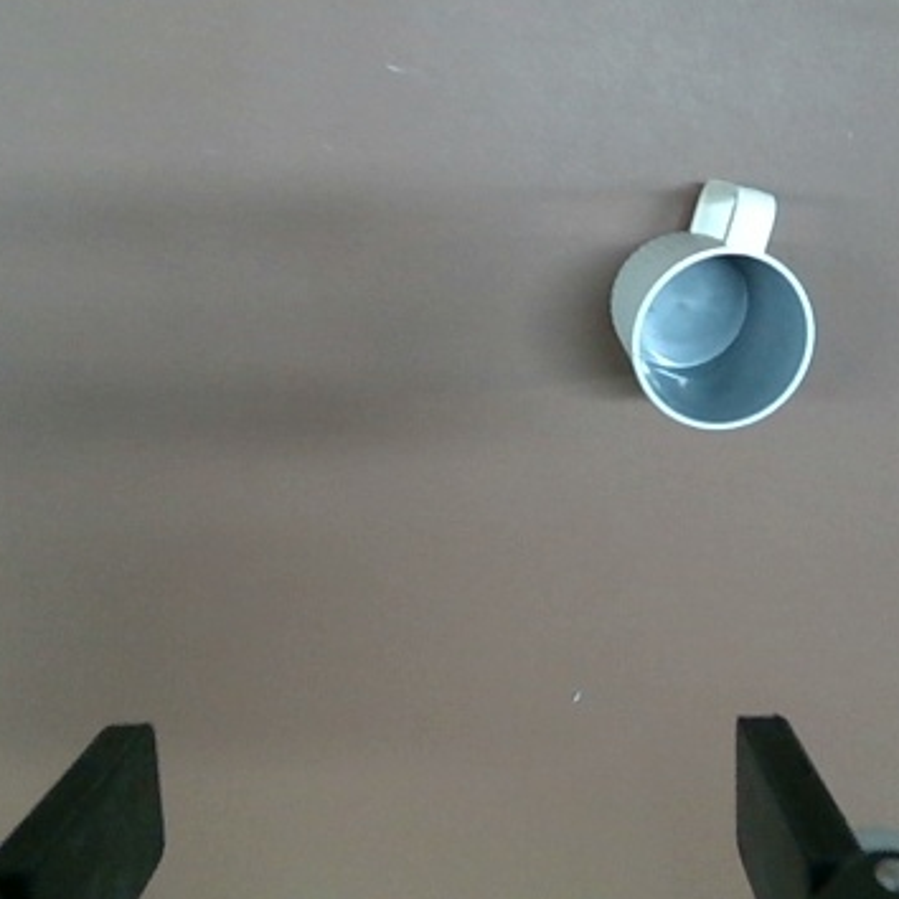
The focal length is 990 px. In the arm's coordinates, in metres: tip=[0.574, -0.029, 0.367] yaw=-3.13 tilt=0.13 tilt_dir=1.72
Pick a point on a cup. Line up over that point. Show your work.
Cup: pixel (709, 316)
Spot straight below the gripper: (476, 320)
Offset right in the image: about 0.124 m
Offset up in the image: about 0.002 m
Image right, in the arm's axes = (cos(yaw), sin(yaw)) = (cos(-3.13), sin(-3.13)) = (-1.000, -0.012)
Image up, in the arm's axes = (-sin(yaw), cos(yaw)) = (0.012, -1.000)
Move = offset right * image right + offset up * image up = 0.124 * (-1.000, -0.012) + 0.002 * (0.012, -1.000) = (-0.124, -0.003) m
Target = tip + move = (0.574, -0.029) + (-0.124, -0.003) = (0.450, -0.032) m
Length of the move = sqrt((-0.124)^2 + (-0.003)^2) = 0.124 m
Lined up before moving (within 0.02 m)? 0.124 >= 0.02, so no
